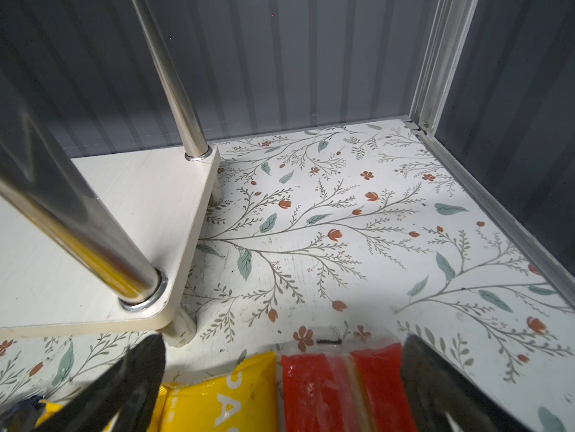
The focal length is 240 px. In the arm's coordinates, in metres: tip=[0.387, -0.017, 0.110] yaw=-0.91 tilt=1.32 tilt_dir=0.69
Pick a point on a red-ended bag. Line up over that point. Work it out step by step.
Red-ended bag: at (339, 389)
Going straight down, the gripper lands at: (291, 404)
Error right in the image: about 0.029 m
Error up in the image: about 0.005 m
Image right, in the arm's axes = (cos(yaw), sin(yaw)) = (cos(-0.91), sin(-0.91)) = (0.614, -0.790)
Image up, in the arm's axes = (-sin(yaw), cos(yaw)) = (0.790, 0.614)
Move = error right * image right + error up * image up = 0.029 * (0.614, -0.790) + 0.005 * (0.790, 0.614) = (0.022, -0.020) m
New position = tip + move = (0.387, -0.017) + (0.022, -0.020) = (0.409, -0.037) m
Length of the move = sqrt(0.022^2 + (-0.020)^2) = 0.030 m
Lined up before the move (within 0.02 m)? 0.030 >= 0.02, so no
